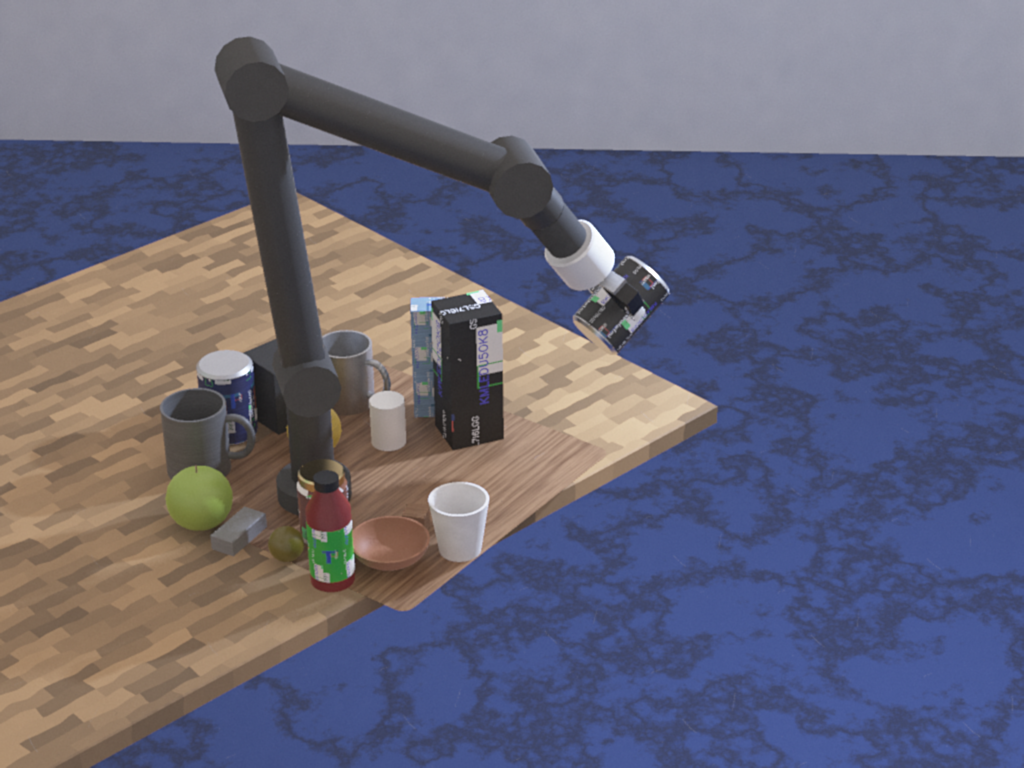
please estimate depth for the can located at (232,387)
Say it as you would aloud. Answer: two hundred eighty-two centimetres
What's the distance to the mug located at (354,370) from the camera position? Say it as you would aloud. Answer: two hundred ninety centimetres
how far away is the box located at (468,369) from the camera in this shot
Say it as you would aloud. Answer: two hundred eighty centimetres
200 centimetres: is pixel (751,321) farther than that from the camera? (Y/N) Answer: Y
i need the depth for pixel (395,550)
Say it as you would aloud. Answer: two hundred sixty-five centimetres
